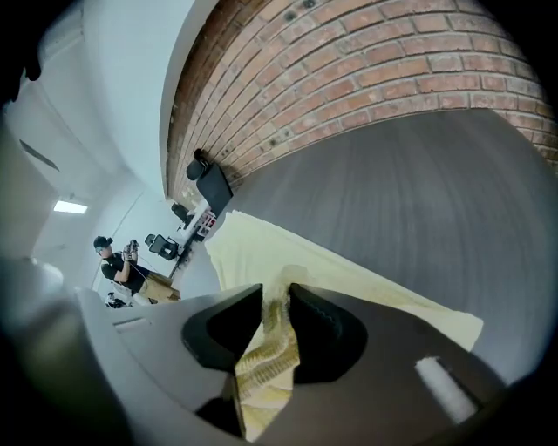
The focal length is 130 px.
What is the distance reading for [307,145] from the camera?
1.737 ft

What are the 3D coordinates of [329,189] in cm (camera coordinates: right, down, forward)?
(12.0, -7.1, 28.8)

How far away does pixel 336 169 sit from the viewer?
31.3 cm

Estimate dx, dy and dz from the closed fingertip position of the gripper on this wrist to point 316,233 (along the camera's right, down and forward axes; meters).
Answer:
(0.080, -0.027, 0.135)

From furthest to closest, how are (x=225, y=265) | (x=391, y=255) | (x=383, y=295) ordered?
1. (x=225, y=265)
2. (x=391, y=255)
3. (x=383, y=295)

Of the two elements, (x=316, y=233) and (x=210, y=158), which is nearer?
(x=316, y=233)

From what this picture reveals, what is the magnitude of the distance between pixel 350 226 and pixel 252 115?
622mm

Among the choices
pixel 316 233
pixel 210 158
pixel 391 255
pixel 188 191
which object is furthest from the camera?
pixel 188 191

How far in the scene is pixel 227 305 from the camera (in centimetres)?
6.5

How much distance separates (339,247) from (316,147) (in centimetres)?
42.9

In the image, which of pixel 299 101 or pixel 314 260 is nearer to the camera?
pixel 314 260

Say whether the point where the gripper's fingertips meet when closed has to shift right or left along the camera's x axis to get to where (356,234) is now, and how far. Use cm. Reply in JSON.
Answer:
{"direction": "right", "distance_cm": 13.2}

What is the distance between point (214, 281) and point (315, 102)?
68.9 centimetres

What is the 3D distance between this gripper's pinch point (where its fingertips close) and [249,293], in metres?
0.025

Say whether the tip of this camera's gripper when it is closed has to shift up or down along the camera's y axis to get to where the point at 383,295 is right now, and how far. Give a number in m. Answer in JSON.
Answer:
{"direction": "down", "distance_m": 0.032}

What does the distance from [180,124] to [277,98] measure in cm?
76.3

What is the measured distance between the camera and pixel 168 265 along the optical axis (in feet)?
10.185

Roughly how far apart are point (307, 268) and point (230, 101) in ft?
2.403

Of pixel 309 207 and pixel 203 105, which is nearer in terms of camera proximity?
pixel 309 207

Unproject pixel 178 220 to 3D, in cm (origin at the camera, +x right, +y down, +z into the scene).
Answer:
(-293.3, 2.2, 337.3)

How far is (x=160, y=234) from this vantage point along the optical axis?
9.864 feet

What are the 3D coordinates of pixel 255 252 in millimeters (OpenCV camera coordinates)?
(-51, 77, 307)

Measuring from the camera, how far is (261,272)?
10.14 inches

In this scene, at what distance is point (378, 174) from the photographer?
22.0 cm

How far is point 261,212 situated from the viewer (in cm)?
41.6

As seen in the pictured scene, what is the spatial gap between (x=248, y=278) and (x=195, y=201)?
6.183 feet

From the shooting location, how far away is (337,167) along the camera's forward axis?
0.315 m
